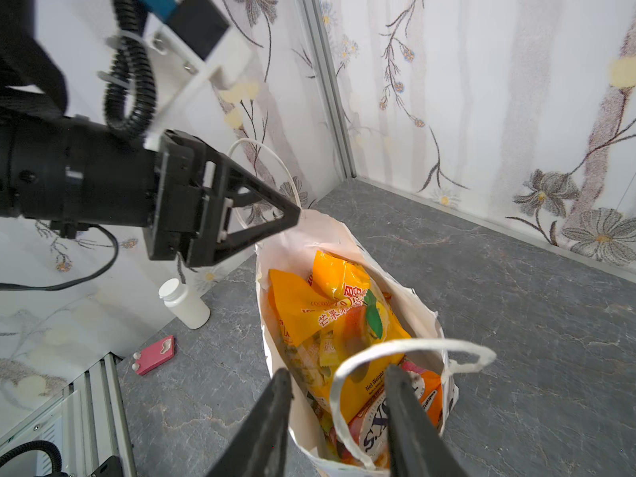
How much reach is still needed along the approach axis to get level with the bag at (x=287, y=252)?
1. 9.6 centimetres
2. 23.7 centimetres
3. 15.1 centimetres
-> 2
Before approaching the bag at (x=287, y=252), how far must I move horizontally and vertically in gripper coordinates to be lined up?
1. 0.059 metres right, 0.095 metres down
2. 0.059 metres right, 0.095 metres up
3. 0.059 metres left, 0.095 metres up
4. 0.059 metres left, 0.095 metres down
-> 4
